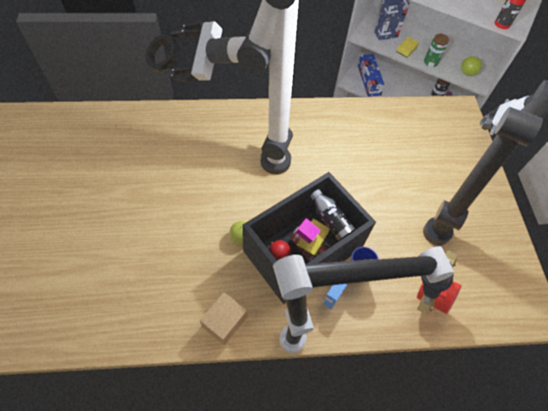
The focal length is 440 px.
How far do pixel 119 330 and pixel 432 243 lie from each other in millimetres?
937

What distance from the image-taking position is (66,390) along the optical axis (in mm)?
1744

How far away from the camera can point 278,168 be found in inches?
55.90

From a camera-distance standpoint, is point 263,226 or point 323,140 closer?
point 263,226

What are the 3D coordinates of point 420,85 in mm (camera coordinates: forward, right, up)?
(2270, 757, 620)

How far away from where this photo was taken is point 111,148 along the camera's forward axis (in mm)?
1470

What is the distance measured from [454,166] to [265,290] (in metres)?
0.780

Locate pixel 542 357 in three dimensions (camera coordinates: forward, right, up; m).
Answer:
(1.896, 1.156, -0.655)

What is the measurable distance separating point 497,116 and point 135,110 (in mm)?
1185

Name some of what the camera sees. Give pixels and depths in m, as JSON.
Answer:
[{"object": "bottle", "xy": [332, 216], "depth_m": 1.181}, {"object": "block", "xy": [307, 231], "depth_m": 1.182}, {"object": "box", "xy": [223, 318], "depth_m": 1.134}]

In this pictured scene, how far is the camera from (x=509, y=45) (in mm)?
1945

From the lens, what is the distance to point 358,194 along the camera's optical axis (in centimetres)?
142.4

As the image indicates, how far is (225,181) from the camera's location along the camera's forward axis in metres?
1.427

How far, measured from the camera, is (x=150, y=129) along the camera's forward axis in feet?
4.979

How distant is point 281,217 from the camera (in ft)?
4.117

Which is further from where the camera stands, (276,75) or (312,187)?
(312,187)

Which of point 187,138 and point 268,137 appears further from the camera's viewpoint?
point 187,138

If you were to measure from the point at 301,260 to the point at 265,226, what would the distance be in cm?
49.5
